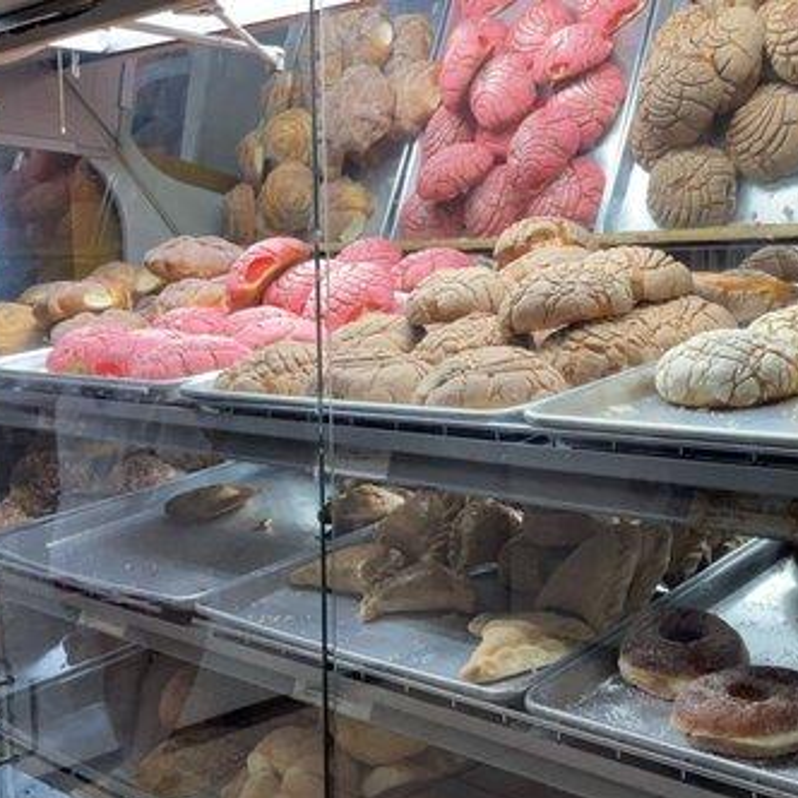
Question: The turnover pastry near (x=520, y=642) is how far from the camera? Use meters. Answer in JSON.
Answer: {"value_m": 1.50}

Question: which of the glazed donut near (x=753, y=712) and pixel (x=486, y=207) does the camera see from farther away
Answer in JSON.
Answer: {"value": "pixel (x=486, y=207)"}

Question: Looking at this photo, what's the depth of pixel (x=465, y=429)? Use meters. Answer in JSON.
Answer: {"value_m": 1.42}

Question: From the camera, how far is pixel (x=126, y=143)? Use meters. Answer in JSON.
Answer: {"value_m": 1.90}

